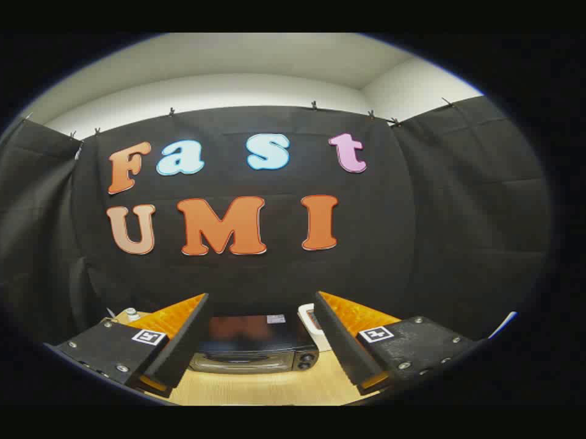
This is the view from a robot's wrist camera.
Input: distance from camera to the point at (420, 237) (cm)? Format: JSON
Output: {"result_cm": 113.5}
Input: How far does the toaster oven at (254, 347) lie from the point of view of this shot (cm)? Format: JSON
Output: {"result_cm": 42.6}
Input: Give me the depth of the point at (202, 241). (Unit: cm) Format: JSON
Output: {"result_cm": 91.3}
